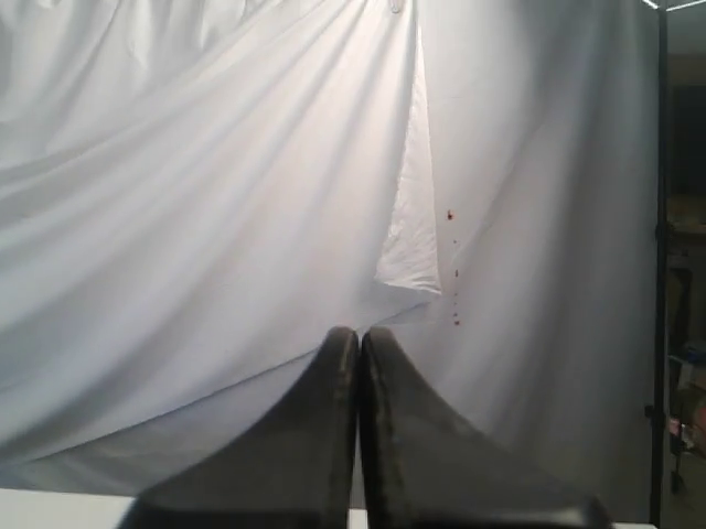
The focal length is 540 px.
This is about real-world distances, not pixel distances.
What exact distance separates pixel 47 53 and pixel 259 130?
1.558 ft

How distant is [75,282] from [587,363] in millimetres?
1164

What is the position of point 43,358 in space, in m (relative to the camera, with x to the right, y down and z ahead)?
(-0.692, 0.260, 1.233)

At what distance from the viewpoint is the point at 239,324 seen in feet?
4.046

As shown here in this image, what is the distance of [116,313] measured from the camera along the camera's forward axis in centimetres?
122.9

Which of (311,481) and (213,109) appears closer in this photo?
(311,481)

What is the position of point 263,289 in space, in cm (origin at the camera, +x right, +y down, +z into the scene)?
(-20.1, 10.5, 122.9)

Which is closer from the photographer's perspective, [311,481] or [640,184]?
[311,481]

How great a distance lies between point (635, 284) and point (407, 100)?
65.7cm

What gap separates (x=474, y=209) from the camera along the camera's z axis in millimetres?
1222

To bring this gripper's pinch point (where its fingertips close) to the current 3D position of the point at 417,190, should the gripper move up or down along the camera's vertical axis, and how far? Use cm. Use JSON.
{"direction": "up", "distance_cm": 15.0}

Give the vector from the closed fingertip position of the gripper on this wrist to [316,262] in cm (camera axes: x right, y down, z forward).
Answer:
(-8.2, 1.1, 110.5)

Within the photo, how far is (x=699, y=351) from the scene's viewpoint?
325.4cm

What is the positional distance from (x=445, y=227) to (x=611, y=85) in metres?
0.482

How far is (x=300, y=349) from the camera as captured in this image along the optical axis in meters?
1.235

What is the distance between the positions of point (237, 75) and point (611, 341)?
1021 millimetres

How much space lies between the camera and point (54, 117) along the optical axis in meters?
1.189

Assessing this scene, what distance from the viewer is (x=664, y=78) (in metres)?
1.192

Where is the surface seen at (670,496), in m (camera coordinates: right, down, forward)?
(0.734, 0.586, 1.263)

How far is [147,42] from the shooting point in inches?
46.56

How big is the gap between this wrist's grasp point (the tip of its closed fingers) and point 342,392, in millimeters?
35

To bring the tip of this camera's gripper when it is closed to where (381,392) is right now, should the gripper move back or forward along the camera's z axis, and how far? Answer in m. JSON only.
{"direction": "back", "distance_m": 0.033}

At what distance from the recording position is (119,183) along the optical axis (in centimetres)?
120.9

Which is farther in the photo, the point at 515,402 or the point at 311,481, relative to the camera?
the point at 515,402

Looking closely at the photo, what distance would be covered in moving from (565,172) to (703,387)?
98.75 inches
